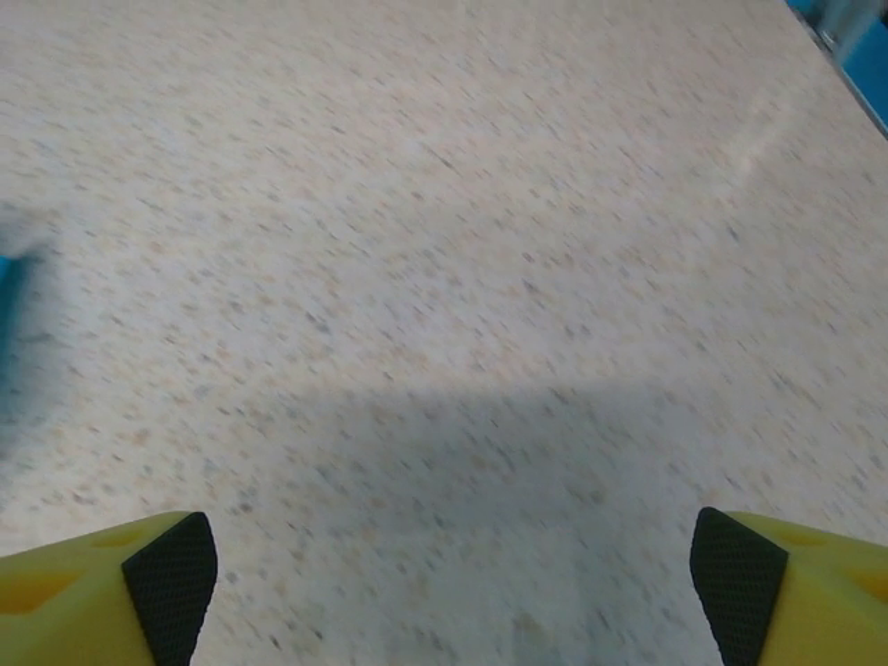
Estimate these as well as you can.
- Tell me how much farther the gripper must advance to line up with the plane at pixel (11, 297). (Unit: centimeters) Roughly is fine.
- approximately 12 cm
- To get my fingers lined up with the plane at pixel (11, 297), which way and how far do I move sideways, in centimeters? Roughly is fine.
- 17 cm left
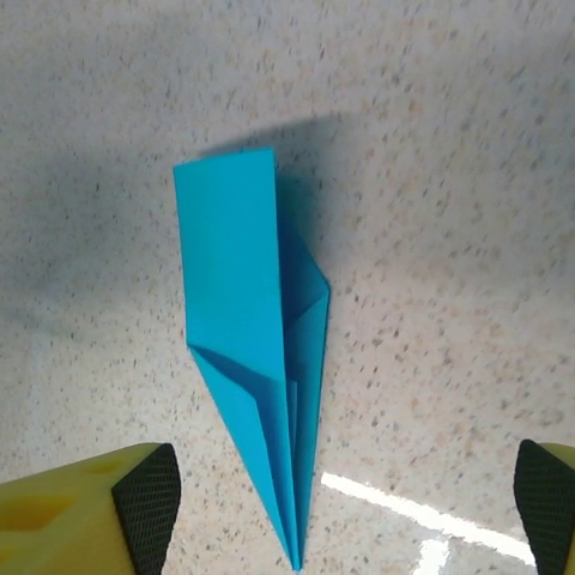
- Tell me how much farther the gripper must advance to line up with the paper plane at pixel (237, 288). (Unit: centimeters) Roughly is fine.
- approximately 13 cm
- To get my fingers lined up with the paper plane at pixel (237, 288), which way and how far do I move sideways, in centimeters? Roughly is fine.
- 5 cm left
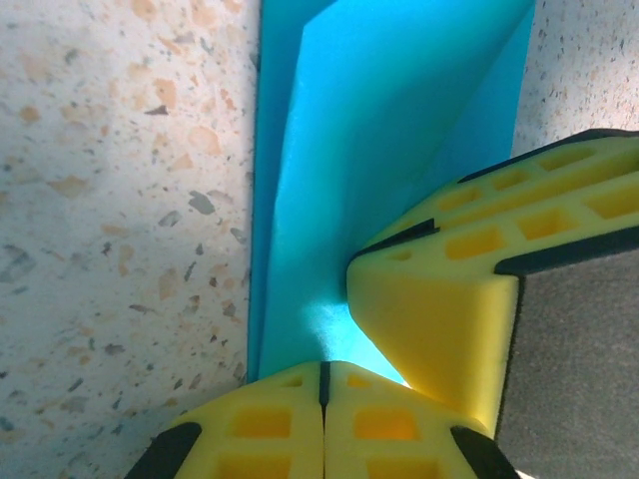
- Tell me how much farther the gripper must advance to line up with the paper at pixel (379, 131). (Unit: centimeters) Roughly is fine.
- approximately 2 cm
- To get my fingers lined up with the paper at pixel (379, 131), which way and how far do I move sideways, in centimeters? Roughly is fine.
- 1 cm right
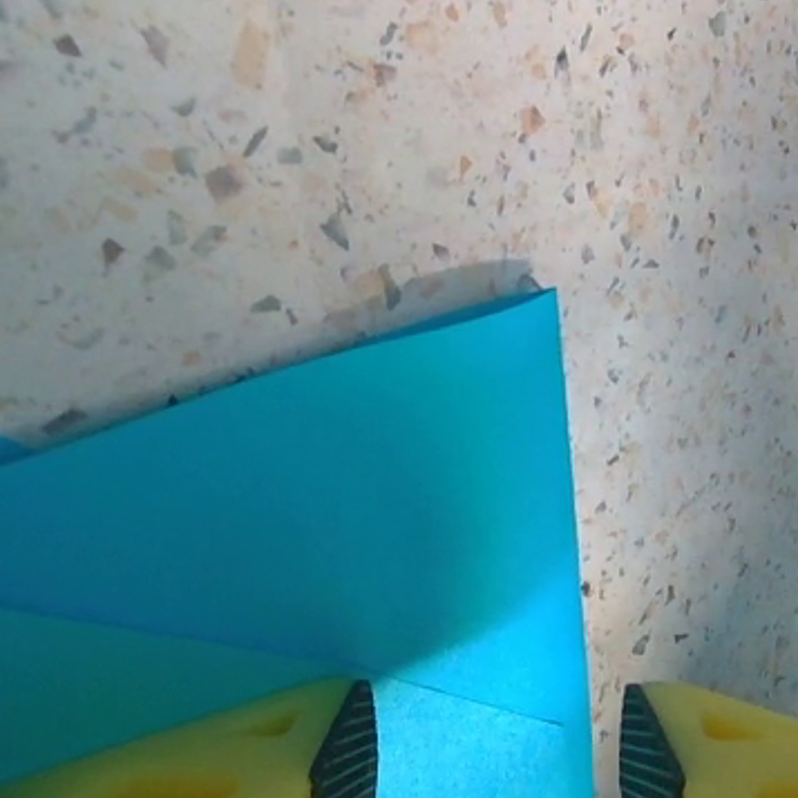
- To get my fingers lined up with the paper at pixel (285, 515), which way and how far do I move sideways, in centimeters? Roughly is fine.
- 2 cm left
